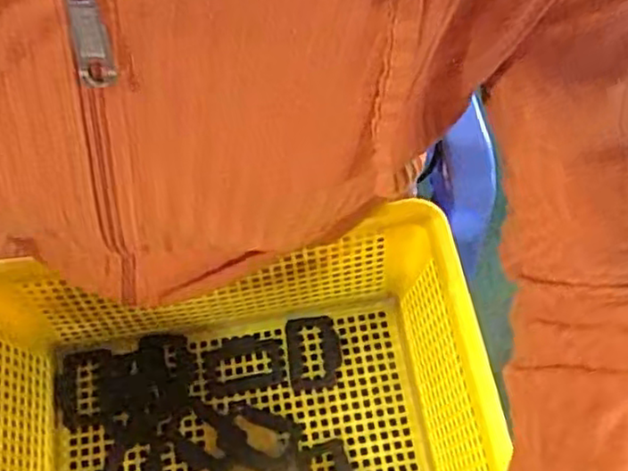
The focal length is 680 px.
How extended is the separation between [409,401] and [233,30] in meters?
0.34

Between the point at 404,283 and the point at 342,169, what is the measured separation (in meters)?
0.24

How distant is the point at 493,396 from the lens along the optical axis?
374 mm

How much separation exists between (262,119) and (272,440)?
29.3cm

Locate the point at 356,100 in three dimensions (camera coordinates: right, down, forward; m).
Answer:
(0.014, -0.046, 0.230)

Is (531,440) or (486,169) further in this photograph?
(486,169)

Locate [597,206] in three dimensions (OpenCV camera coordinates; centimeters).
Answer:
(10.8, -1.1, 25.8)

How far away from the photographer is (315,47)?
0.21m

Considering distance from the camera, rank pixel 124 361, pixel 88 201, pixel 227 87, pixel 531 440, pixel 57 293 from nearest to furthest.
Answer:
1. pixel 227 87
2. pixel 88 201
3. pixel 531 440
4. pixel 57 293
5. pixel 124 361

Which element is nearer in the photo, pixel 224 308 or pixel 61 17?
pixel 61 17

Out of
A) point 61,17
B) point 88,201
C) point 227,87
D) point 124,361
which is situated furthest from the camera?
point 124,361

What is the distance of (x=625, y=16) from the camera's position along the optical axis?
0.717ft

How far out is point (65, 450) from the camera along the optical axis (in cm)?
47.1

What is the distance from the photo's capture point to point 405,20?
205mm

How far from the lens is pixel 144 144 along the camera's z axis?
23.7 cm

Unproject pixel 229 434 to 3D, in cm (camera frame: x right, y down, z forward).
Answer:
(-5.7, 13.6, 47.0)

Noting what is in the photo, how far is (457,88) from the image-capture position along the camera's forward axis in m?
0.26

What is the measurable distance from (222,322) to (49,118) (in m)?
0.30

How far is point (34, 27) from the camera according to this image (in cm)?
19.7

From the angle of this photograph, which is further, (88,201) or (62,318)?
(62,318)

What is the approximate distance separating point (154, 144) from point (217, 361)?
0.28m

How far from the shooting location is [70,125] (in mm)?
225

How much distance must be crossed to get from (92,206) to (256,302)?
237 mm
